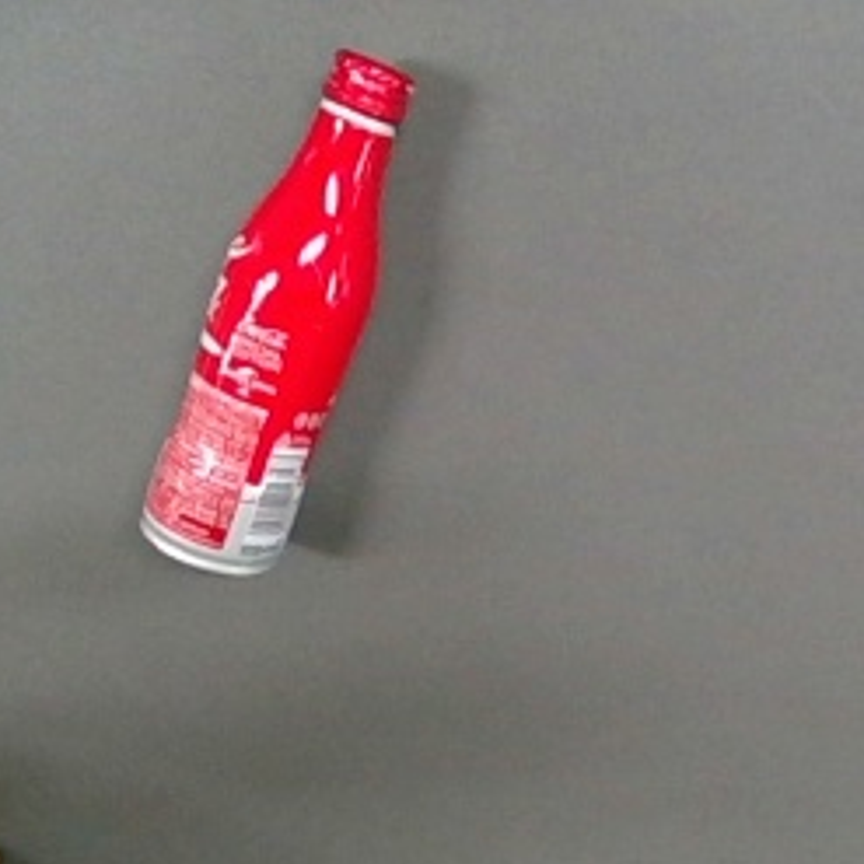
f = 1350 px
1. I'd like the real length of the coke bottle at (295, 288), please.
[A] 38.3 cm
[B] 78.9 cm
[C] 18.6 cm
C
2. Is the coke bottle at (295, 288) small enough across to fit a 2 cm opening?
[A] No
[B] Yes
A
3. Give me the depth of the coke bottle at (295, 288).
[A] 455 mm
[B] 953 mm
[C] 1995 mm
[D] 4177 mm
A
